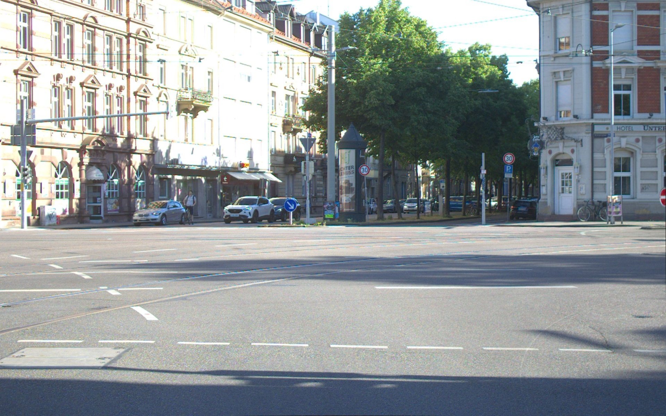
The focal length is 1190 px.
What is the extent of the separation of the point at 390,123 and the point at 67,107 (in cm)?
1849

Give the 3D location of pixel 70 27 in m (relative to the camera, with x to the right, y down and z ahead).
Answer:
(-14.42, -9.69, 65.75)

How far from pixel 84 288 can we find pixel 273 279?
306 cm

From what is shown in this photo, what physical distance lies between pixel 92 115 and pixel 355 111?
1508 centimetres

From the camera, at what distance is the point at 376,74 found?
66.1 metres

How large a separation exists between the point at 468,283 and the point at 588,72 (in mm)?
42010

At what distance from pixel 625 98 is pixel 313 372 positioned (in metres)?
56.7

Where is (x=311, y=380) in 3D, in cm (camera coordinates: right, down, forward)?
(-15, 134, 908)

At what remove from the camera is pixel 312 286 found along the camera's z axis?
17.1 meters

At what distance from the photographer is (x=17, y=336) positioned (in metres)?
11.2

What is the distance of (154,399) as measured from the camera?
8.20m

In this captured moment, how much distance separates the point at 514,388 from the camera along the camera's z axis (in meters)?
8.94

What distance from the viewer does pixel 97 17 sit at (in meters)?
68.1

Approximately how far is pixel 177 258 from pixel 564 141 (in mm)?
38568

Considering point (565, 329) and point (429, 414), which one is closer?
point (429, 414)

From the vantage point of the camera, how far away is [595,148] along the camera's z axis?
5757 centimetres

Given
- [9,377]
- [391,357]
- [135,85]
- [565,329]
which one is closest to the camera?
[9,377]

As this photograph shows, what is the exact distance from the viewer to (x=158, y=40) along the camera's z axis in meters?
75.7

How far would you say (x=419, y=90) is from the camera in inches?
2728

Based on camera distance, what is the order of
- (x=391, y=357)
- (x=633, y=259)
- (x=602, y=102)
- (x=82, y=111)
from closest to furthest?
(x=391, y=357) → (x=633, y=259) → (x=602, y=102) → (x=82, y=111)

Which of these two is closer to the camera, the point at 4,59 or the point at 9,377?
the point at 9,377

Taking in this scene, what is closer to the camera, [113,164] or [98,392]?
[98,392]

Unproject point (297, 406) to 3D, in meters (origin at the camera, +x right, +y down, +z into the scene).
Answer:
(-0.22, 1.36, 8.00)
